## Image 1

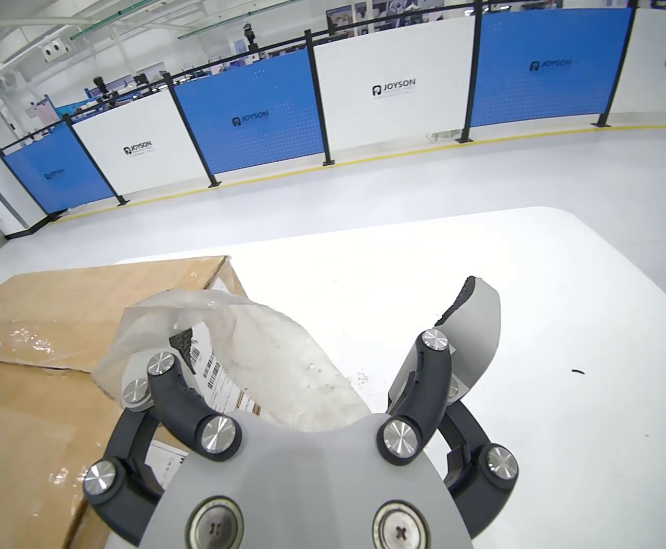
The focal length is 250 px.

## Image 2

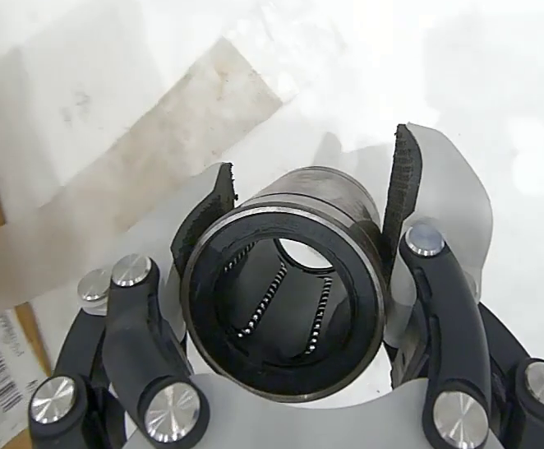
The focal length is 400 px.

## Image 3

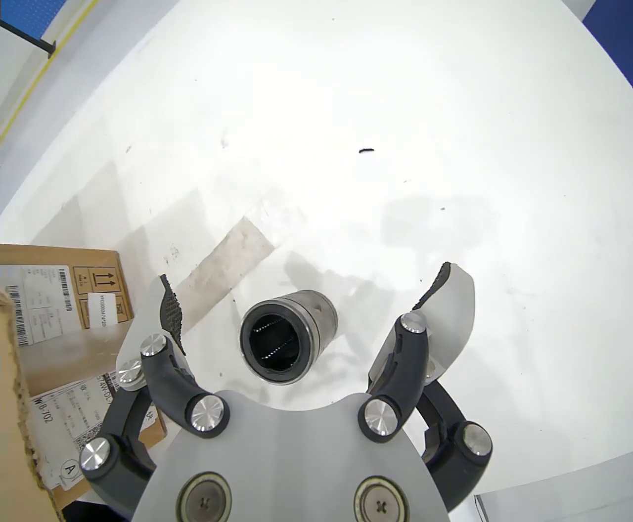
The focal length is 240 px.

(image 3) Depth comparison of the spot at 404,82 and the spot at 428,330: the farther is the spot at 404,82.
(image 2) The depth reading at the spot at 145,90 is 22 cm.
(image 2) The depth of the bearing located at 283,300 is 12 cm.
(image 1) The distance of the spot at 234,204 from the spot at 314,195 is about 81 cm.
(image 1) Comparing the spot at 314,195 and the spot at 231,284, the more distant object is the spot at 314,195.
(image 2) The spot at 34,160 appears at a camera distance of 27 cm.
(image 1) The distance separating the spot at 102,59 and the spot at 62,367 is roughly 552 cm.
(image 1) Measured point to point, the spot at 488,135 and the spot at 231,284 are 332 cm apart.
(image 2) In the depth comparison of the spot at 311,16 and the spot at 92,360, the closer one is the spot at 92,360.
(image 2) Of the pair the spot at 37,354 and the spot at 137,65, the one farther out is the spot at 37,354.
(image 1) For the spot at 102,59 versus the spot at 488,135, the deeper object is the spot at 102,59.
